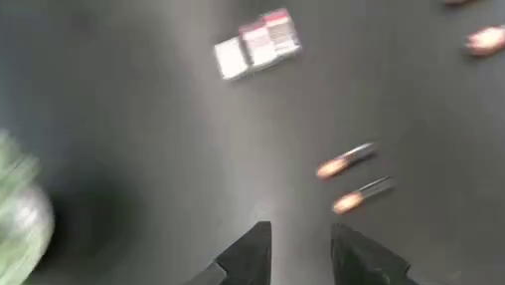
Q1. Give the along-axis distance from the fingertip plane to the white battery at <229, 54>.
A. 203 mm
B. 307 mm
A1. A.

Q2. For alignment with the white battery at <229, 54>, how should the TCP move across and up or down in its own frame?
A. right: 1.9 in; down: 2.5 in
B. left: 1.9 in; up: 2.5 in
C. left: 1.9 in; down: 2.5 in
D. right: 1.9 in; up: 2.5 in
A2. B.

